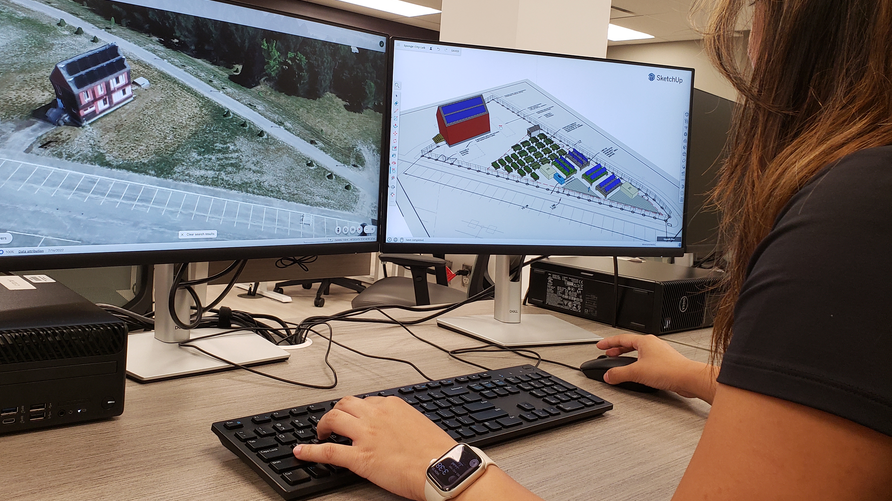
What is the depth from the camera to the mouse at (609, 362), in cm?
97.0
